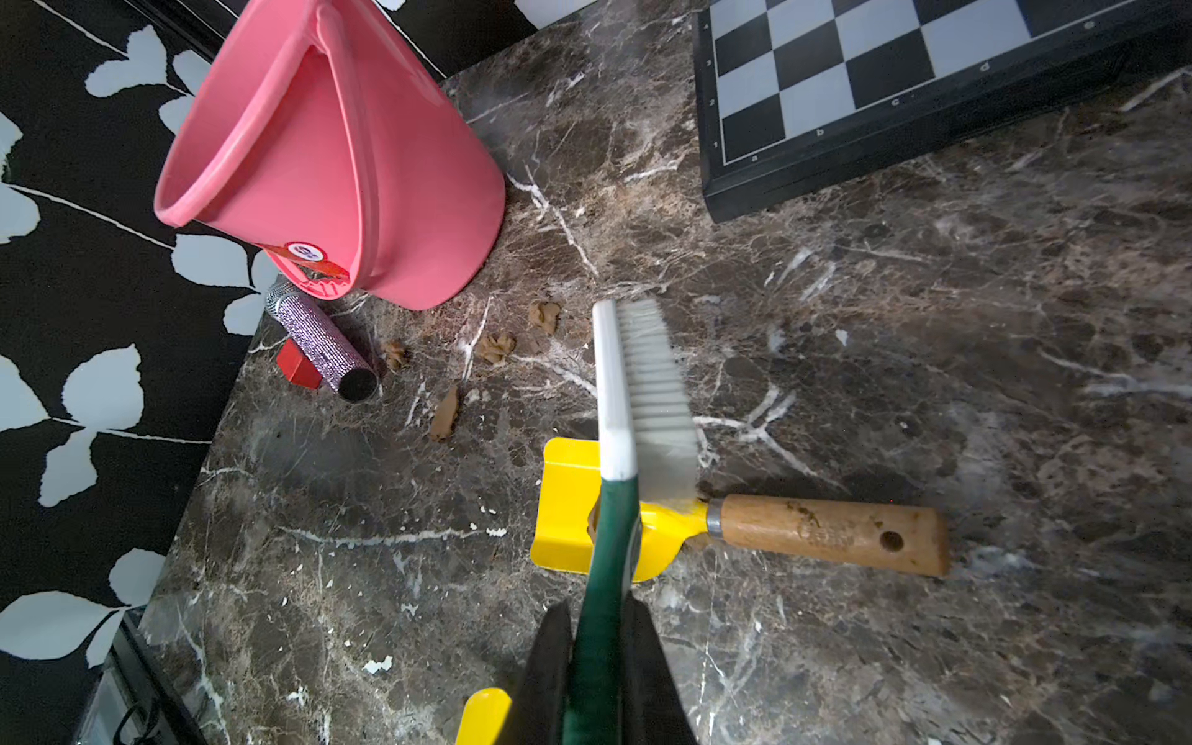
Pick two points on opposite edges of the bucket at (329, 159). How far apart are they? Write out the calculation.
Real span ≈ 20.3 cm
Edge pixels: (290, 280), (406, 45)
Span in pixels = √((406 − 290)² + (280 − 45)²) = 262 px
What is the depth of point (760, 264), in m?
0.241
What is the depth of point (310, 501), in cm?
41.0
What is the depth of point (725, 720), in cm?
18.8
